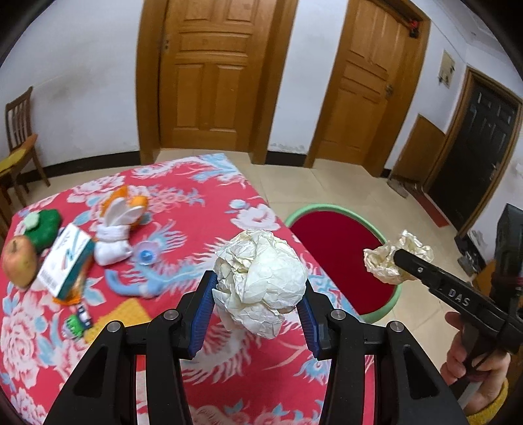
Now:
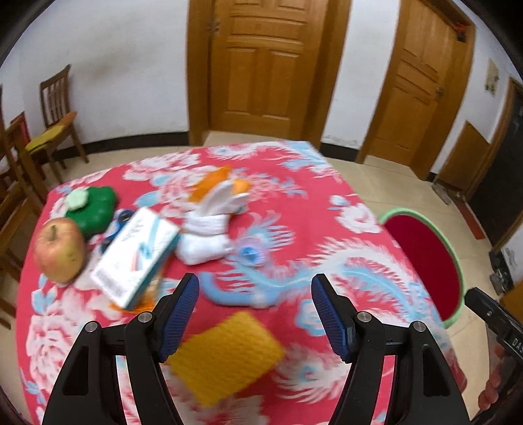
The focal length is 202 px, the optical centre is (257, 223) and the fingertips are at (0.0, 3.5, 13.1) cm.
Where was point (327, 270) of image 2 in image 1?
[211, 266]
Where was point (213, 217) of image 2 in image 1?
[115, 227]
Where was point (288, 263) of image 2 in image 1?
[177, 262]
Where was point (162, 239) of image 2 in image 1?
[80, 245]
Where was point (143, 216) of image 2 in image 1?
[70, 230]
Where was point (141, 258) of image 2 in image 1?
[67, 260]
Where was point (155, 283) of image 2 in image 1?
[78, 280]
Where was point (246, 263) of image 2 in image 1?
[143, 262]
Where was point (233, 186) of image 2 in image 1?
[130, 201]
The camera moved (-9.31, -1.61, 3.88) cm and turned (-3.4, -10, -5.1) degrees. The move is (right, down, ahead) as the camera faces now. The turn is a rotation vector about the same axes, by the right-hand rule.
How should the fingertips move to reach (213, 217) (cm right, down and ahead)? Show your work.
In image 1: (115, 227)
Lens distortion: too large to triangulate
Estimated depth ≈ 18.6 cm
Right of the camera = (x − centre x) × depth / focal length = (213 − 257) × 18.6 / 202 = -4.1 cm
Down from the camera = (y − centre y) × depth / focal length = (217 − 223) × 18.6 / 202 = -0.6 cm
Offset = (right, down, depth) − fingertips = (-4.1, -0.6, 18.6) − (0.0, 3.5, 13.1) = (-4.1, -4.1, 5.5) cm
If I closed now, would that point be between the fingertips? no
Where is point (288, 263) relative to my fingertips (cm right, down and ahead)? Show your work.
In image 1: (177, 262)
Lens distortion: too large to triangulate
Estimated depth ≈ 21.0 cm
Right of the camera ≈ 3.4 cm
Down from the camera ≈ 4.3 cm
Offset = (right, down, depth) − fingertips = (3.4, 4.3, 21.0) − (0.0, 3.5, 13.1) = (3.4, 0.8, 7.9) cm
If I closed now, would that point be between the fingertips? no
